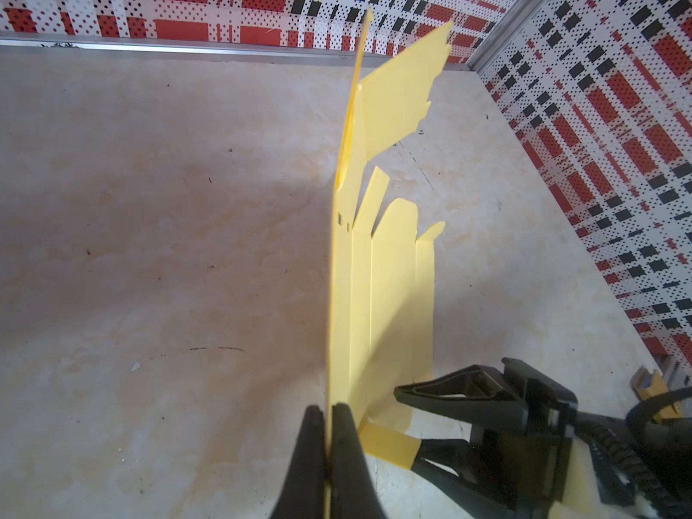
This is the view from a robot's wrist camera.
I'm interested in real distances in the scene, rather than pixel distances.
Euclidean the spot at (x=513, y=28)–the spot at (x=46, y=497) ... 39.2 in
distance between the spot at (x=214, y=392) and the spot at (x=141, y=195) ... 7.6 in
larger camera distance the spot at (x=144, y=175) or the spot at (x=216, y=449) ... the spot at (x=144, y=175)
